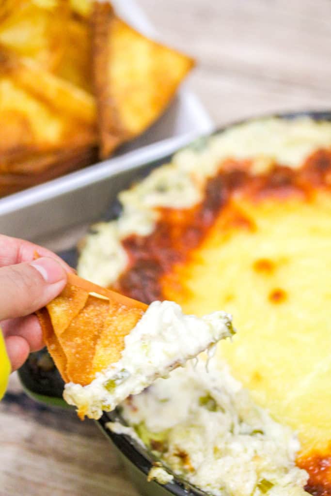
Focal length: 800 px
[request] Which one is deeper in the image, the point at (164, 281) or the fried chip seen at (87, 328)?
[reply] point at (164, 281)
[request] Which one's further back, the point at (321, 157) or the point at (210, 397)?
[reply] point at (321, 157)
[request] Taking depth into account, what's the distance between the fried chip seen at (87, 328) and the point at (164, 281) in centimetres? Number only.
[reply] 7.6
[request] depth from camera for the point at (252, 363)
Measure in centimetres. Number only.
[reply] 35.5
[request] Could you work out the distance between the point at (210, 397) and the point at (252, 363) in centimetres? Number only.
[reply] 2.5
